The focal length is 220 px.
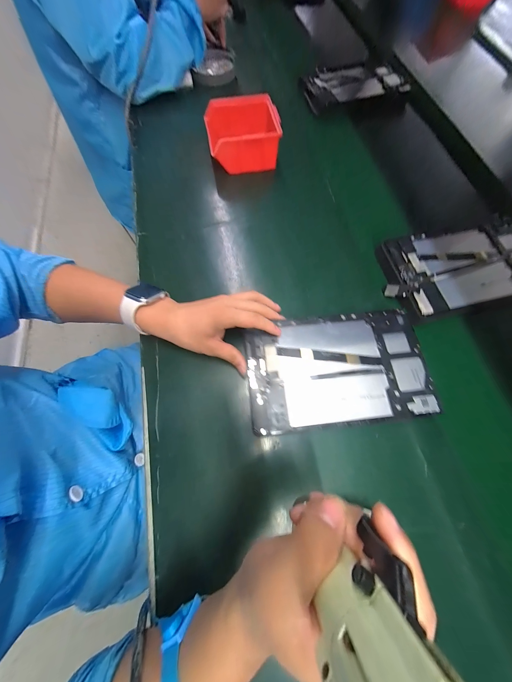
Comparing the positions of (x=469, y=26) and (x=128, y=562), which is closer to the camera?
(x=128, y=562)

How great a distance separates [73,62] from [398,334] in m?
0.85

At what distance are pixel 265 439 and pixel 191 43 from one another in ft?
2.74

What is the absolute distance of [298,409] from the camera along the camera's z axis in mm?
283

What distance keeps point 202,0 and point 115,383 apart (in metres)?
0.83

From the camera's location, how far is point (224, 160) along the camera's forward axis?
1.418 ft

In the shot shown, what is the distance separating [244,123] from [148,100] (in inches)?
10.67

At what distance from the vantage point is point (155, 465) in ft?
0.91

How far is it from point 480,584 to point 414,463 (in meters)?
0.11

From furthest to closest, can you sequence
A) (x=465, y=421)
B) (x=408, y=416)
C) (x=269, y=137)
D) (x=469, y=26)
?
(x=469, y=26) → (x=465, y=421) → (x=269, y=137) → (x=408, y=416)

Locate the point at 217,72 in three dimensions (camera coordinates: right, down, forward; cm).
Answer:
(-9.5, -67.4, 55.2)

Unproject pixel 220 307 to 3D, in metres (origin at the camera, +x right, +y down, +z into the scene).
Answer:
(-0.044, -0.041, 0.273)

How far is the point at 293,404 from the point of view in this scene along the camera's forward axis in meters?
0.28

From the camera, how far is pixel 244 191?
1.491 ft

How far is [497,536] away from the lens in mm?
339

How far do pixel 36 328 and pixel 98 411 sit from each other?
1.07 metres

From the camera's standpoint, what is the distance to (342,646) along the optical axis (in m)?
0.09

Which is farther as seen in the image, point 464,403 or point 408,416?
point 464,403

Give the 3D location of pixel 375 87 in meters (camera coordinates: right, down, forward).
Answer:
(0.291, -0.617, 0.536)

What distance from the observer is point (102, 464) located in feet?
1.04

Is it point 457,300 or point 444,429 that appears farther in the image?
point 444,429

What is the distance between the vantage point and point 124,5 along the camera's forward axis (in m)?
0.42

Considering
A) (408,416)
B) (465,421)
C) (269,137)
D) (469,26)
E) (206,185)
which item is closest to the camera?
(408,416)
